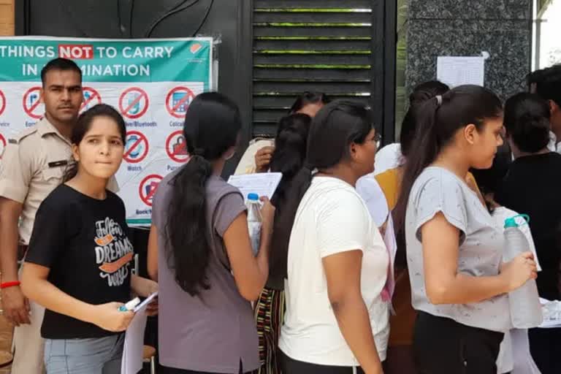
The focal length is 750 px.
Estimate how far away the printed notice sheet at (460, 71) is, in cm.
465.6
